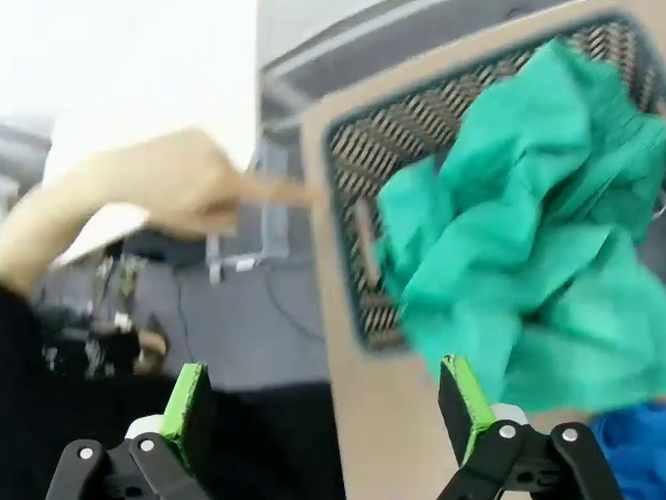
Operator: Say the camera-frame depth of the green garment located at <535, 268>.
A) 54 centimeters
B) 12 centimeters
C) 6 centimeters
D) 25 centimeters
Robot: D
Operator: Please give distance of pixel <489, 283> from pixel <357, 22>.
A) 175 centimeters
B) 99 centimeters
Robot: A
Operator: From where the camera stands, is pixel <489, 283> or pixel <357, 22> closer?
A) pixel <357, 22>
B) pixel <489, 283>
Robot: B
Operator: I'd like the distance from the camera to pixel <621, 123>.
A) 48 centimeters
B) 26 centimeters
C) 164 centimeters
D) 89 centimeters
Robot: B
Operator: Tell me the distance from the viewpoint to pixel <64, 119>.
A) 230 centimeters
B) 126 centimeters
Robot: B
